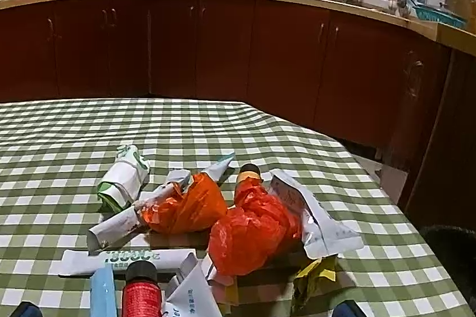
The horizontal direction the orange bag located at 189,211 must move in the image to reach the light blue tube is left.
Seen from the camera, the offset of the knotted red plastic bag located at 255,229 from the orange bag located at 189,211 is 35mm to the right, 9mm down and 64mm back.
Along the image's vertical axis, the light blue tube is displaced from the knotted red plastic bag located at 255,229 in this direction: down.
